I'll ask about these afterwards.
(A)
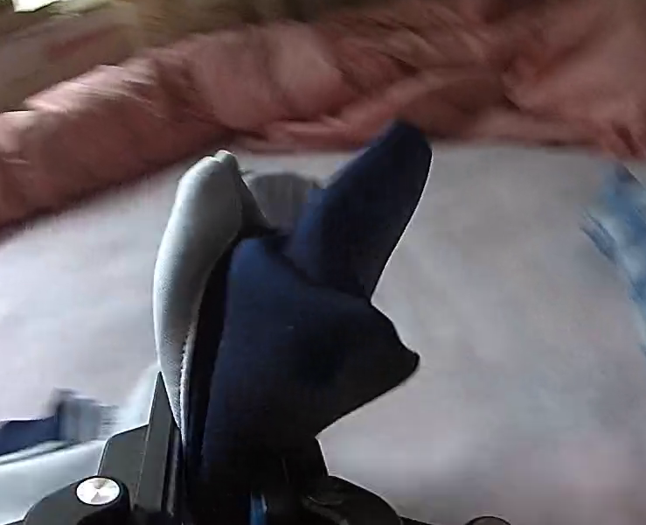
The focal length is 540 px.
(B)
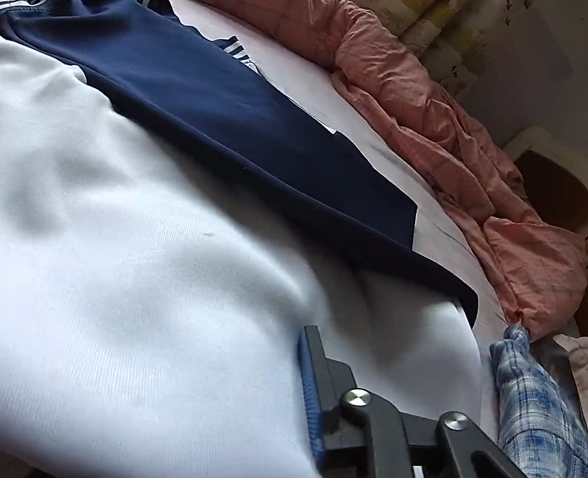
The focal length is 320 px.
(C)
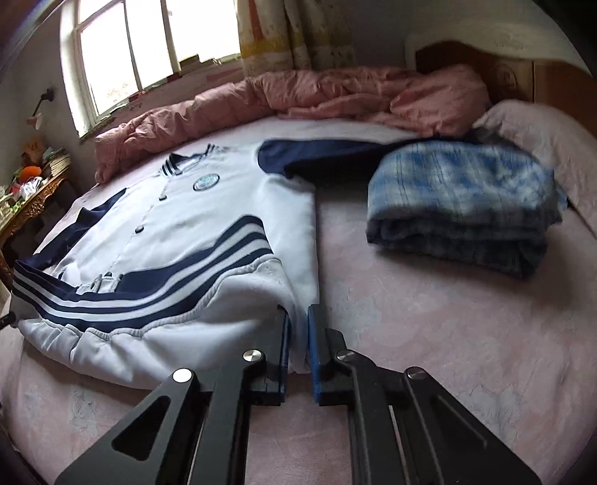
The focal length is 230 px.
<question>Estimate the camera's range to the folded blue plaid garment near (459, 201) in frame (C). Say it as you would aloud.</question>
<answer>Fourteen centimetres</answer>
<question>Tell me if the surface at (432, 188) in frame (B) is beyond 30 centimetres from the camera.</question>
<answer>Yep</answer>
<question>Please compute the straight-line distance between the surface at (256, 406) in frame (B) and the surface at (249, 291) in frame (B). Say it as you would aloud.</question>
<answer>Four centimetres</answer>
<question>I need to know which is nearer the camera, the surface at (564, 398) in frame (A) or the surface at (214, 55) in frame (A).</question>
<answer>The surface at (564, 398) in frame (A)</answer>
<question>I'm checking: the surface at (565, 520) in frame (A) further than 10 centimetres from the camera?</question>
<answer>Yep</answer>
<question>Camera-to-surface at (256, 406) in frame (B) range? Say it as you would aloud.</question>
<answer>Eight centimetres</answer>
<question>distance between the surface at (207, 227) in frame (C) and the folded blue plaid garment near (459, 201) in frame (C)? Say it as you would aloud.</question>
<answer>Twenty-eight centimetres</answer>
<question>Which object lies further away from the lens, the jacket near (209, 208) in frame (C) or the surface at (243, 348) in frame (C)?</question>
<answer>The jacket near (209, 208) in frame (C)</answer>
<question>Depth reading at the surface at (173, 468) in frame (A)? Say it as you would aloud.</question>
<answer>Eight centimetres</answer>
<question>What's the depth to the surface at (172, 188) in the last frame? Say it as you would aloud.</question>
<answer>Forty-three centimetres</answer>
